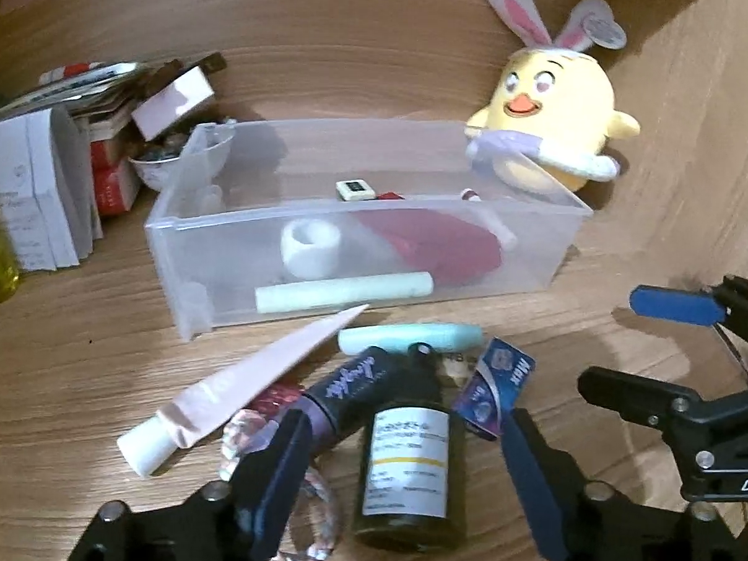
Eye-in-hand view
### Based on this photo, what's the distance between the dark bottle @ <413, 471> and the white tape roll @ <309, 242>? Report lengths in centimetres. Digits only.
12

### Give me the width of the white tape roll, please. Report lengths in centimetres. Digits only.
3

